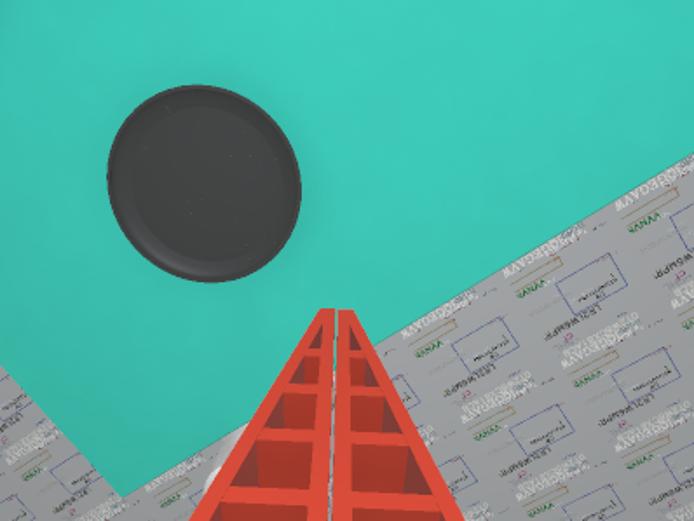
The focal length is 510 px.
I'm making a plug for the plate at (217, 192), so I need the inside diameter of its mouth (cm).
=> 17 cm
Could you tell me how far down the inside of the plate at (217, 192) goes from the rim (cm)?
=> 1 cm
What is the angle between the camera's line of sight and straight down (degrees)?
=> 15 deg
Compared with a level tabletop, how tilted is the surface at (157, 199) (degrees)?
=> 0 deg
